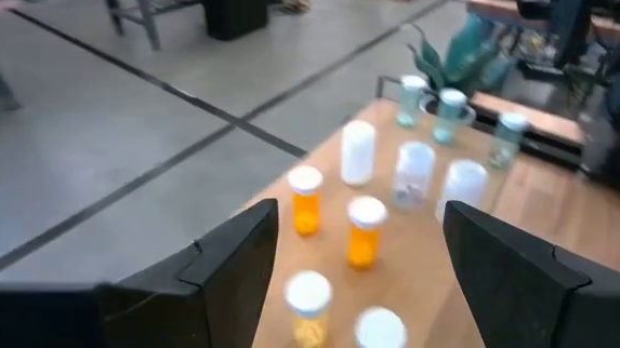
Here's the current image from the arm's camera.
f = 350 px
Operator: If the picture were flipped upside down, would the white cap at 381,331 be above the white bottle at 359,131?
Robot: yes
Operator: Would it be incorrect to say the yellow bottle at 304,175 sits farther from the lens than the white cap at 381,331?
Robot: no
